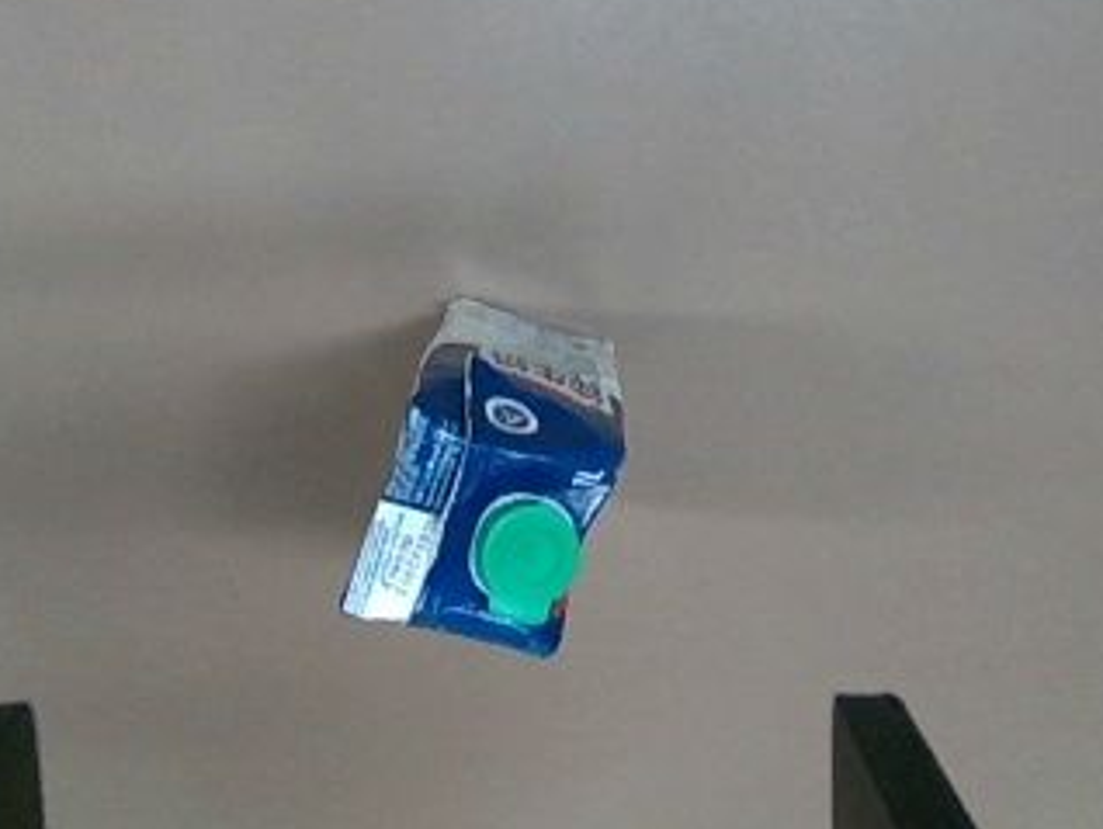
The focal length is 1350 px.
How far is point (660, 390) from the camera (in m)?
0.60
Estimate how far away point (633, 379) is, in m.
0.60
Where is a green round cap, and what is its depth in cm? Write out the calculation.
Position in the image: (528, 553)
Edges: (511, 620), (542, 496)
Apparent span = √((542 - 511)² + (620 - 496)²) = 128 px
Physical span ≈ 3.8 cm
Depth = focal length · physical span / apparent span = 1350 · 3.8 / 128 = 40.1 cm
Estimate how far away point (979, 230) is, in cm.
59.4
